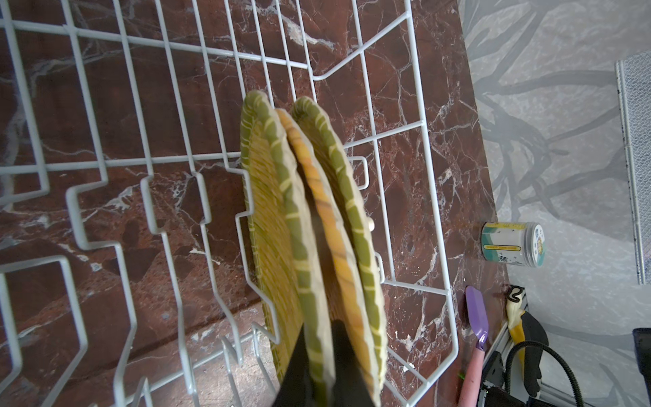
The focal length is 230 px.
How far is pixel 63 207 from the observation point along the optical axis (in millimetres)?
154

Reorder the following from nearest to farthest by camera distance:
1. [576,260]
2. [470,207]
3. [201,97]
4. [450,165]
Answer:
[201,97]
[450,165]
[470,207]
[576,260]

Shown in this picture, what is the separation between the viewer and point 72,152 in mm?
158

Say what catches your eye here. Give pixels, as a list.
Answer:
- end plate (268, 211)

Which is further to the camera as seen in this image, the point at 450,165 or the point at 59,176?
the point at 450,165

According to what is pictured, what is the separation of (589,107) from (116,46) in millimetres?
727

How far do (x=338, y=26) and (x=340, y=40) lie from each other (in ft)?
0.055

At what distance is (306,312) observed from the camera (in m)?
0.063

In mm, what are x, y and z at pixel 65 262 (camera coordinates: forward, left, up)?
(154, 175, -37)

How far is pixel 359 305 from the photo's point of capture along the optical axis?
0.074m

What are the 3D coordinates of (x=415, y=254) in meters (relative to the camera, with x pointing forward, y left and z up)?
(0.369, -0.147, -0.078)

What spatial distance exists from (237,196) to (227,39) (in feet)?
0.468

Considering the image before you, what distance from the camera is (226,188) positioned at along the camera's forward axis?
0.213m

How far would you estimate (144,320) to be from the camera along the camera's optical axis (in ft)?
0.576

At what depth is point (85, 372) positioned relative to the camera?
15.7 centimetres

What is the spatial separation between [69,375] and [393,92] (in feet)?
1.434

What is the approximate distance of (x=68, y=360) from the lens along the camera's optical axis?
153 mm

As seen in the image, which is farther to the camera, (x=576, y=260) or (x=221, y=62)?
(x=576, y=260)
